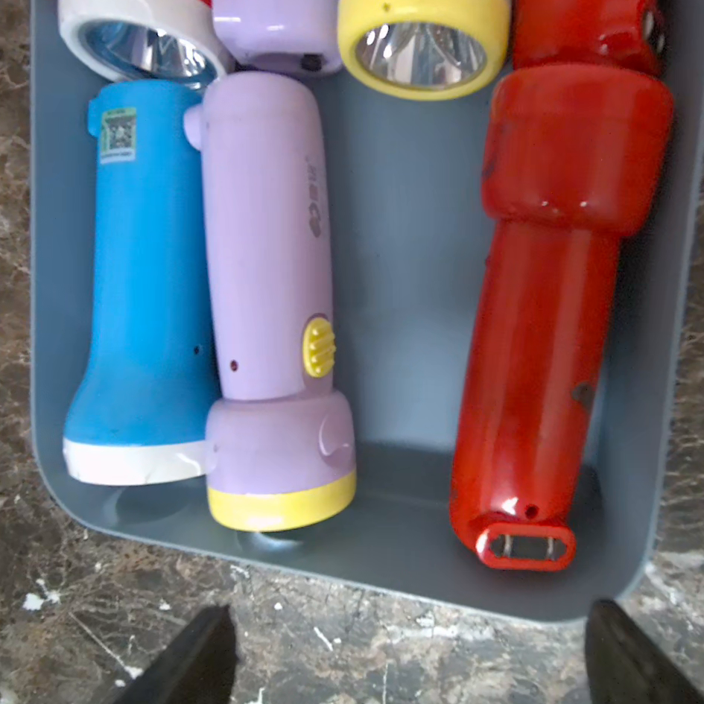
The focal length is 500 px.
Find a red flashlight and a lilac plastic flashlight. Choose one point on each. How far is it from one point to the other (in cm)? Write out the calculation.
Red flashlight: pixel (582, 118), depth ≈ 11.9 cm
Lilac plastic flashlight: pixel (278, 422), depth ≈ 14.3 cm
Difference across the image ≈ 10.5 cm
Depth difference = 14.3 − 11.9 = 2.4 cm
Total distance = √(difference across the image² + depth difference²) = √(10.5² + 2.4²) = 10.8 cm
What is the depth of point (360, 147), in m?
0.17
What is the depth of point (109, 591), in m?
0.21
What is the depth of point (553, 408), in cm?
13.1
